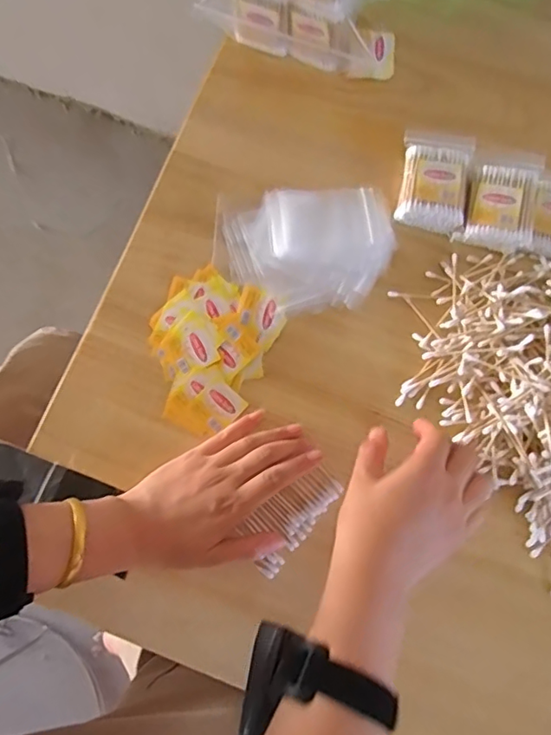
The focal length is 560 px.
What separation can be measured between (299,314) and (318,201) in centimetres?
11.1

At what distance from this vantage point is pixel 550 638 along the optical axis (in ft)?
1.489

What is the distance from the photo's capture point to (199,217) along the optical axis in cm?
54.1

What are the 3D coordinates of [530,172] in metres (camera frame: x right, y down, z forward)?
(0.236, -0.181, 0.525)

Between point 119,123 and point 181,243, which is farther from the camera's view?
point 119,123

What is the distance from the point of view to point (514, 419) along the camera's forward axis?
469 millimetres

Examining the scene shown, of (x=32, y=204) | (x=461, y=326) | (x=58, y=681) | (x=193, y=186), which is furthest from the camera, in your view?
(x=32, y=204)

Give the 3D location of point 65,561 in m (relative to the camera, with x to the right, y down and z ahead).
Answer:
(-0.147, 0.136, 0.383)

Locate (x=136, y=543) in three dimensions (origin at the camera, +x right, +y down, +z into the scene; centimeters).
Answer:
(-10.6, 13.4, 41.9)

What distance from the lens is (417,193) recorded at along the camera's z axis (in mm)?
517

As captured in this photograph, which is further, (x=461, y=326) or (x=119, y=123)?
(x=119, y=123)

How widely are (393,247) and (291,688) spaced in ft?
1.246

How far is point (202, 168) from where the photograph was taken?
550 mm

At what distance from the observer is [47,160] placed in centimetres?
113.1

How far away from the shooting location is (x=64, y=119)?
1.131 meters

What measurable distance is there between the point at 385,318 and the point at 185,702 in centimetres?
36.8

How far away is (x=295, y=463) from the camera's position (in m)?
0.447

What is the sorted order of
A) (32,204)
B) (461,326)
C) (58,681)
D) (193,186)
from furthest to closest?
(32,204) > (58,681) > (193,186) > (461,326)

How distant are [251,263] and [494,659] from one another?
1.291 feet

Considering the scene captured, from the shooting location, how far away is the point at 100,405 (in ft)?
1.610

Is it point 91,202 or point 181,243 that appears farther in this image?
point 91,202

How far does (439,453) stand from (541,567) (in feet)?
0.521

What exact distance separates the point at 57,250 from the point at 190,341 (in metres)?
0.696
